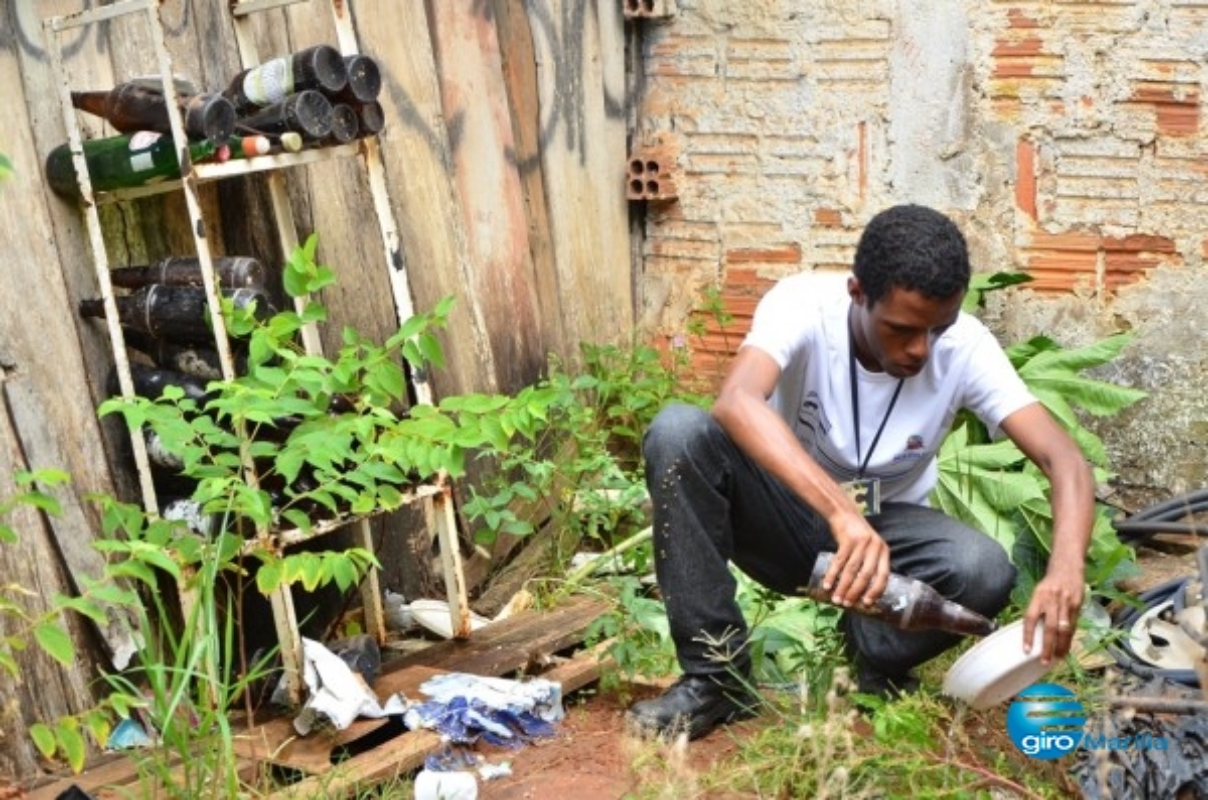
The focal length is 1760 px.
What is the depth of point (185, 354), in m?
4.53
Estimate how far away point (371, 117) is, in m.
4.71
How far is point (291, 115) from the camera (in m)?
4.48
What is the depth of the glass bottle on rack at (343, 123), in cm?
460.9
